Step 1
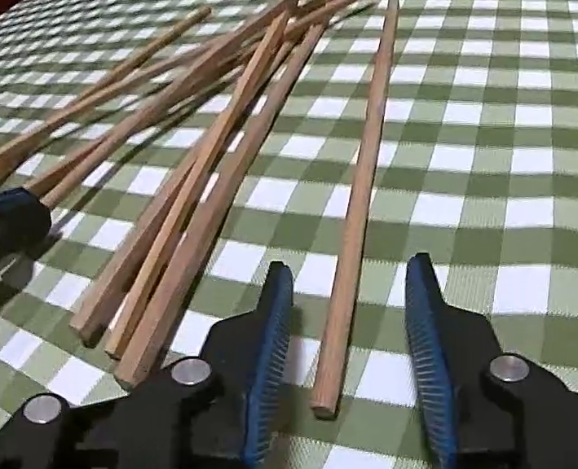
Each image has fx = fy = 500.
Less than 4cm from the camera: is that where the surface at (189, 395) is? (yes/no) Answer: no
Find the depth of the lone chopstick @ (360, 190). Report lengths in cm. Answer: 16.0cm or so.
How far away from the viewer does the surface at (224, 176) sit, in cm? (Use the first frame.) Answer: The surface at (224, 176) sits about 17.9cm away.
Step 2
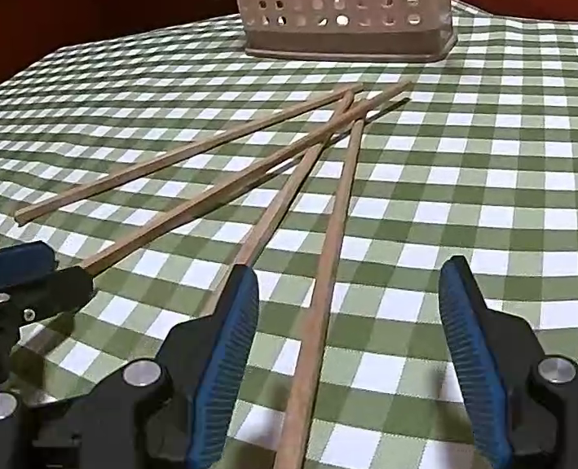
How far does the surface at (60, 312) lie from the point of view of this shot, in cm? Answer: Roughly 19.8cm.
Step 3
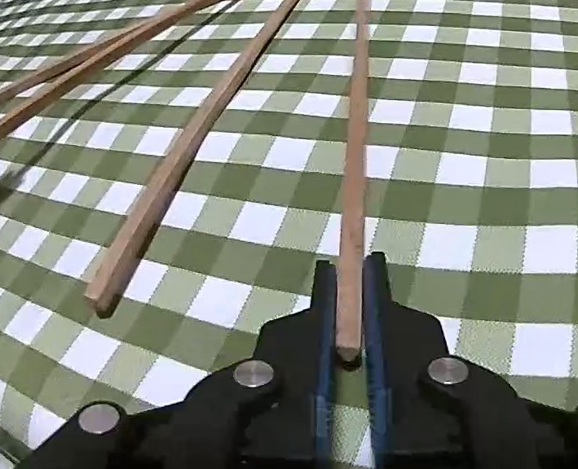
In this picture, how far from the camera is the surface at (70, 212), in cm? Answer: 17.7cm, roughly.
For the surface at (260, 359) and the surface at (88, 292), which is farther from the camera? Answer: The surface at (88, 292) is more distant.
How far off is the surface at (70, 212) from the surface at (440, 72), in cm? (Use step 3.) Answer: Around 15.3cm, point to point.
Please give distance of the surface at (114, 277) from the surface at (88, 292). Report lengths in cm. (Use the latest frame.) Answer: About 0.9cm apart.
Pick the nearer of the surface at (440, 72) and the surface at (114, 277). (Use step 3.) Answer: Should be the surface at (114, 277).
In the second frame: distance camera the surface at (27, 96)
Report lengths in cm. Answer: 48.5cm.
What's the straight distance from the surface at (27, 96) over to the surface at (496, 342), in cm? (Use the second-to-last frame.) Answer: Roughly 54.1cm in a straight line.
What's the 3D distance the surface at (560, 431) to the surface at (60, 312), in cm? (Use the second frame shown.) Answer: Looks like 19.1cm.
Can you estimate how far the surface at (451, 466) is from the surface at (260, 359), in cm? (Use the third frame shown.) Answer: Roughly 4.1cm in a straight line.
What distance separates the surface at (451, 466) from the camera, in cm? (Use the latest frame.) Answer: 7.0cm.
